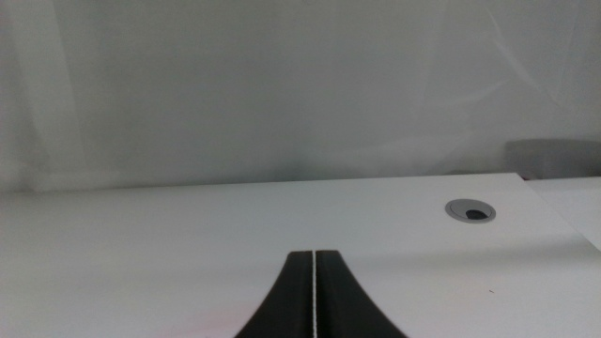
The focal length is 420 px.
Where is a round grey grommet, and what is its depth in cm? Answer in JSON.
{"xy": [468, 210], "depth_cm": 51.2}
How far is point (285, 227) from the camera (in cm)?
49.2
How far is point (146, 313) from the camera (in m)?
0.373
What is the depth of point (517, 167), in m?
0.657
